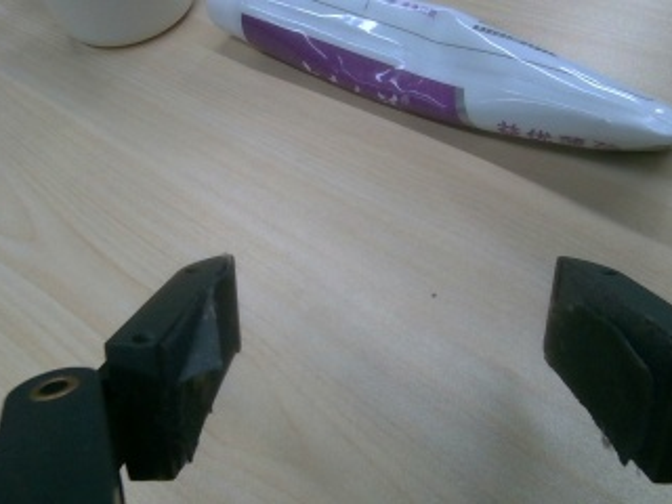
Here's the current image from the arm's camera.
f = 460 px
Input: Compared with the point at 435,236, is the point at 622,38 farther from the camera?
Output: Yes.
Input: What's the camera depth reading for the point at 179,374?
Output: In camera coordinates, the point at 179,374 has a depth of 0.069 m.
Input: camera to the point at 505,404 longer than camera to the point at 120,259?
Output: No.
Input: From where this photo was taken, how far away is the point at 505,139?
Output: From where the picture was taken, the point at 505,139 is about 0.168 m away.
Input: What is the depth value of the point at 654,381?
Output: From where the picture was taken, the point at 654,381 is about 0.065 m away.
Input: How long would a straight line from the point at 654,381 to the point at 120,259 be?
Output: Going straight from the point at 654,381 to the point at 120,259 covers 0.157 m.
